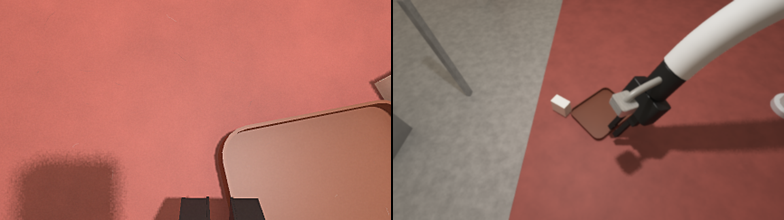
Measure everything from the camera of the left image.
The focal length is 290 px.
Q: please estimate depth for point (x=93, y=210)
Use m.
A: It's about 0.163 m away.
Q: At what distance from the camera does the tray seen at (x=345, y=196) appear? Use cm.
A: Close to 18.1 cm.
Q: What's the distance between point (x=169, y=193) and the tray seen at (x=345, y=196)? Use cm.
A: Estimated: 11.1 cm.
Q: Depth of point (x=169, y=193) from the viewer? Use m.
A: Depth: 0.171 m.
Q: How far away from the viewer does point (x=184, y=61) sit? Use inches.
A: It's about 7.6 in away.
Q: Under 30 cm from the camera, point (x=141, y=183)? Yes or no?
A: Yes.
